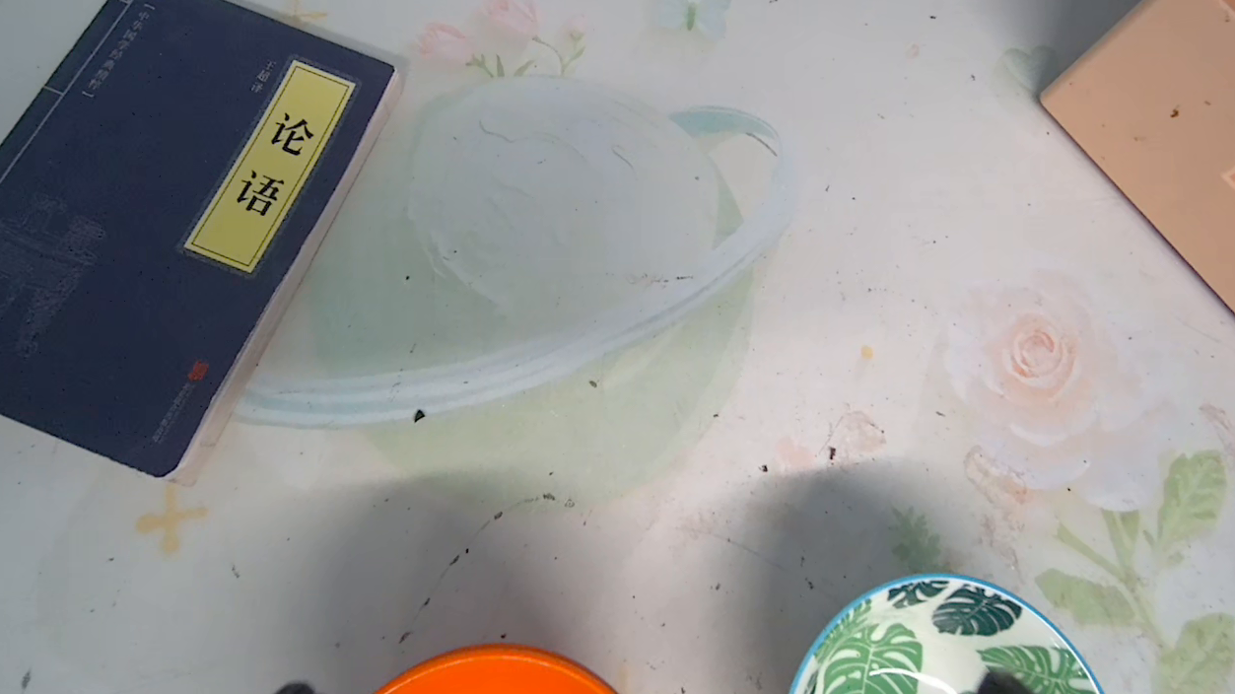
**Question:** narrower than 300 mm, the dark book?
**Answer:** Yes.

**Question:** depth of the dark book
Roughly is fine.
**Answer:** 258 mm.

